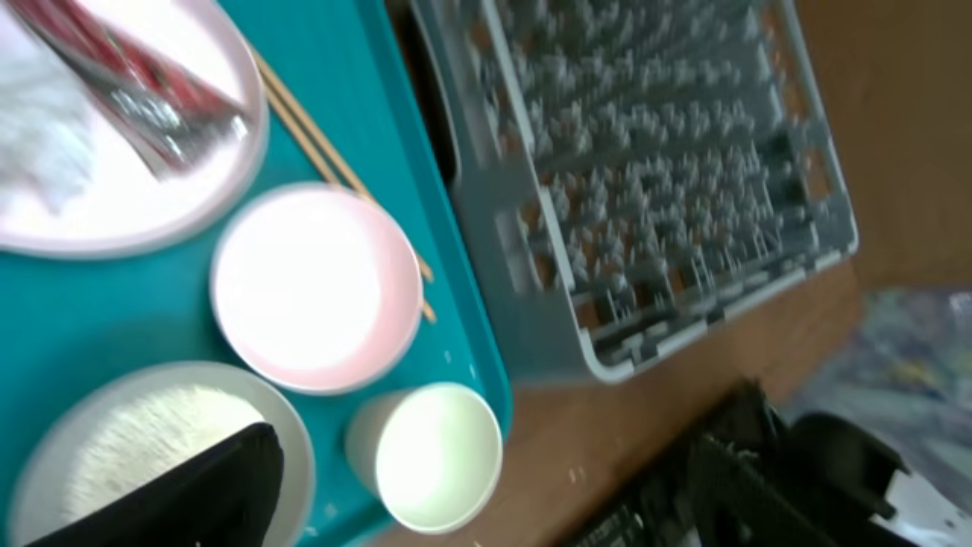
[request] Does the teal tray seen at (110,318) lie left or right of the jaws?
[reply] Left
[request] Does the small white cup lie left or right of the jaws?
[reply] Left
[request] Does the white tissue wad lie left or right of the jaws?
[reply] Left
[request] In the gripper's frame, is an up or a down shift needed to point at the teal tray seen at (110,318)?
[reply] Down
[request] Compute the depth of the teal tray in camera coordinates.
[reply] Around 10.5 inches
